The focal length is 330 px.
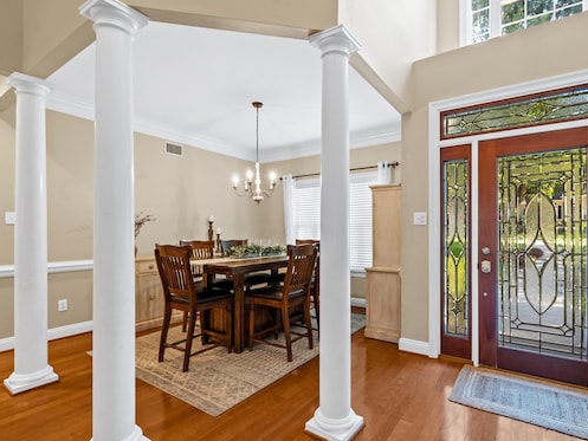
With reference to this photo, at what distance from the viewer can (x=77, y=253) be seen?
4131mm

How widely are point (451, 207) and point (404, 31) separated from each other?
1.63 m

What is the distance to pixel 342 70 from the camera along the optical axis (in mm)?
1971

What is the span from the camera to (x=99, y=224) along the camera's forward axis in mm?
1799

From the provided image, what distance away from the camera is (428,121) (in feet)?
10.0

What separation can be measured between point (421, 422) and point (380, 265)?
1881mm

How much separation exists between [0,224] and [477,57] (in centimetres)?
486

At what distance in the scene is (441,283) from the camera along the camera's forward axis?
9.84ft

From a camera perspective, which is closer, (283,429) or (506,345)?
(283,429)

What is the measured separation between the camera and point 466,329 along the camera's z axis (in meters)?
2.86

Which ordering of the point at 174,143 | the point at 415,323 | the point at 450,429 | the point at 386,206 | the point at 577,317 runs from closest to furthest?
the point at 450,429, the point at 577,317, the point at 415,323, the point at 386,206, the point at 174,143

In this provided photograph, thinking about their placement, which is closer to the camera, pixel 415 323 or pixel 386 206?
pixel 415 323

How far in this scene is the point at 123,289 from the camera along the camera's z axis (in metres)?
1.84

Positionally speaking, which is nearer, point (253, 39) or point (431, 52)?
point (253, 39)

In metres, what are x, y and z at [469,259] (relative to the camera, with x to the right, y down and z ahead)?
(1.58, 0.35, 2.86)

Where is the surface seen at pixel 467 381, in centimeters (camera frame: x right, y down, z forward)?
(138, 127, 251)

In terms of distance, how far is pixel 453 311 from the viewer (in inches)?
116

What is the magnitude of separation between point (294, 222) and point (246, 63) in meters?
3.23

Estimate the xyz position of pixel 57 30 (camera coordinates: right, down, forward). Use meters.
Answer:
(-1.49, -1.21, 2.25)

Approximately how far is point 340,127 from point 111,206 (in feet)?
4.34

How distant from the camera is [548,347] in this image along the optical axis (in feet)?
8.11

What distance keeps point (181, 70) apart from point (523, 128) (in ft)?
10.1

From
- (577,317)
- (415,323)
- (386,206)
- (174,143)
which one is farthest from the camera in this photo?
(174,143)
